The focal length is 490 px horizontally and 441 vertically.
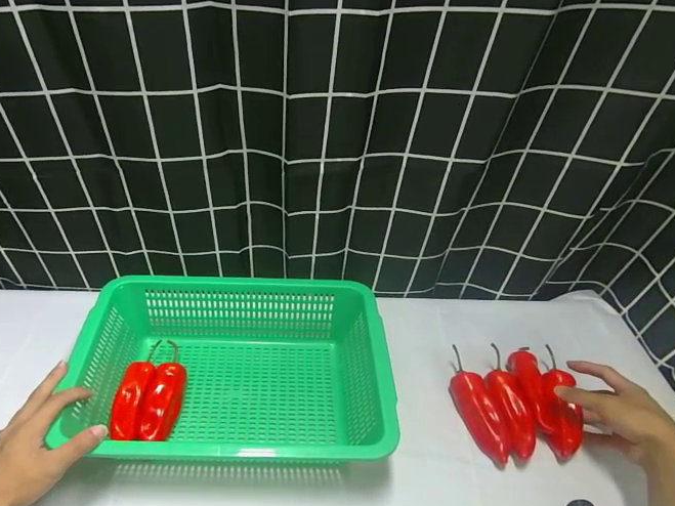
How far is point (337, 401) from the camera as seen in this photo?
59.6 centimetres

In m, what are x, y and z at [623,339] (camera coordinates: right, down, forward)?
(0.407, 0.141, 0.740)

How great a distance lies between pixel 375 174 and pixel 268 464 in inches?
15.87

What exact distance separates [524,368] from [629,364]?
17.3 centimetres

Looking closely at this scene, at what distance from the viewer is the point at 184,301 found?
62.6 cm

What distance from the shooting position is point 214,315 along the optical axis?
0.64 metres

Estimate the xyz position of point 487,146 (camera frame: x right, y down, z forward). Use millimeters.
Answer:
(171, -134, 604)

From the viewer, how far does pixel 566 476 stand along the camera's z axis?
557 millimetres

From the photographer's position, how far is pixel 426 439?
1.895 ft

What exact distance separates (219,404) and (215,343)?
4.16 inches

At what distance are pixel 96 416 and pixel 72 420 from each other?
40 mm

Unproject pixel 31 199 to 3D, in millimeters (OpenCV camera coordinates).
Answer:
(-391, -77, 594)

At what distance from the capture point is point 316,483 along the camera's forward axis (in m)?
0.52

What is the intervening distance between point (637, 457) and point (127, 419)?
0.54 metres

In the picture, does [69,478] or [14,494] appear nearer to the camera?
[14,494]

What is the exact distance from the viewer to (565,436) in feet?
1.89

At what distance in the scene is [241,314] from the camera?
0.65 m

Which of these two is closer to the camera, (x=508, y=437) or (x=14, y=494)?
(x=14, y=494)

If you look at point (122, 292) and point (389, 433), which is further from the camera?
point (122, 292)

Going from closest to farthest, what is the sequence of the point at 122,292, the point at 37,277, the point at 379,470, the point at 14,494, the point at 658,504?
1. the point at 14,494
2. the point at 658,504
3. the point at 379,470
4. the point at 122,292
5. the point at 37,277

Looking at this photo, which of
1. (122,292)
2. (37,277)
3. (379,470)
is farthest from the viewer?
(37,277)

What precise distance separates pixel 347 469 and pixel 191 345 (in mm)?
274

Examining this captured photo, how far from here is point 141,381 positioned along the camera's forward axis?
1.819 ft
